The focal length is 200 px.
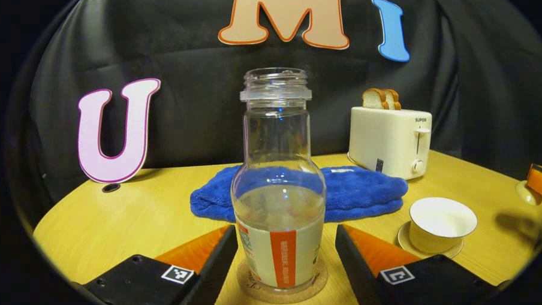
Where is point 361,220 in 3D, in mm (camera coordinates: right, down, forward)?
(124, 109, 232)

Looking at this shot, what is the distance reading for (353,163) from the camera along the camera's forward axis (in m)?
0.467

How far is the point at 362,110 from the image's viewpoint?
40.1cm

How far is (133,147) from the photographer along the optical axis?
373 millimetres

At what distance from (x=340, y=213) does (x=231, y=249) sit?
16.2 cm

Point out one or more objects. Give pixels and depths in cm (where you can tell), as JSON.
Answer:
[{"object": "blue towel", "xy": [361, 192], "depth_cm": 24.9}, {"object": "clear water bottle", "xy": [277, 192]}, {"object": "round cork coaster", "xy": [281, 296]}, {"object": "cream toaster", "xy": [390, 141], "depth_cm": 30.5}, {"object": "white teacup", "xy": [442, 222], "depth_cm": 13.3}]

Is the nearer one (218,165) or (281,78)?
(281,78)

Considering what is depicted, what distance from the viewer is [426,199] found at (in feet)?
0.535

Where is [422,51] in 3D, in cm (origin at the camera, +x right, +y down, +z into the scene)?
(54.9, -42.4, 44.3)

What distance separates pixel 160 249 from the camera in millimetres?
183

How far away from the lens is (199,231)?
0.228 meters

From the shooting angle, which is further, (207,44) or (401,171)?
(207,44)

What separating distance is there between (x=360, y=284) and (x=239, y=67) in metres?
0.478

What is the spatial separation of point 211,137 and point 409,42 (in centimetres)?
74.5

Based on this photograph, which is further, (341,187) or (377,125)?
(377,125)

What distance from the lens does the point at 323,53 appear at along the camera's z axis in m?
0.425

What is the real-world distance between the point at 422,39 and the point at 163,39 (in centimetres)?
86.4

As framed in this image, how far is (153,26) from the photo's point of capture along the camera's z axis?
324 millimetres
